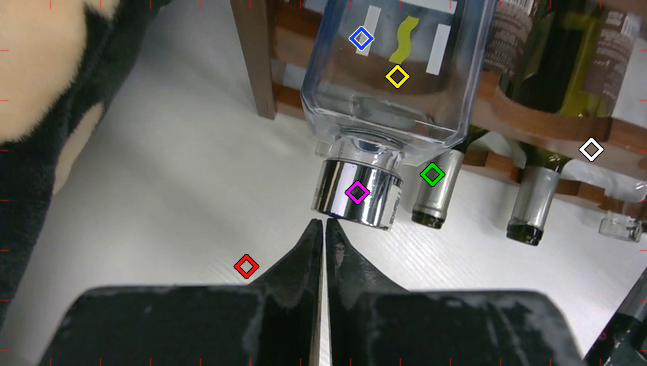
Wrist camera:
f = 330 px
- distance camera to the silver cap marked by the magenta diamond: 5 inches
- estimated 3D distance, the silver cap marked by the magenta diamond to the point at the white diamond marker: 6 inches
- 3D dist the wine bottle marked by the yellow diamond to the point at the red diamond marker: 9 inches
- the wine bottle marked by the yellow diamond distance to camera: 4 inches
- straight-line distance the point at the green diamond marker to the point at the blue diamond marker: 8 inches
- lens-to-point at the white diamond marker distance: 7 inches
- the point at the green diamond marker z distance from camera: 11 inches
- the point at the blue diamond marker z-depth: 4 inches
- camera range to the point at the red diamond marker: 12 inches
